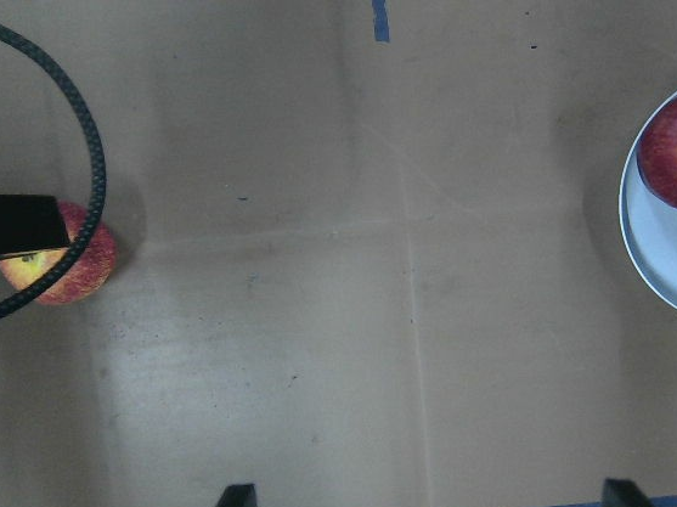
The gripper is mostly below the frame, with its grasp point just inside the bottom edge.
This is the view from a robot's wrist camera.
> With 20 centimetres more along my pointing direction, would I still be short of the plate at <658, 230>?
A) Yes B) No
A
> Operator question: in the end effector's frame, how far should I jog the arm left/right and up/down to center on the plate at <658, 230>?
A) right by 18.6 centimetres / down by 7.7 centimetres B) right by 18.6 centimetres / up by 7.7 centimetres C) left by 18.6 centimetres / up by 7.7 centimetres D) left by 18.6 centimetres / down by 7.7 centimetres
B
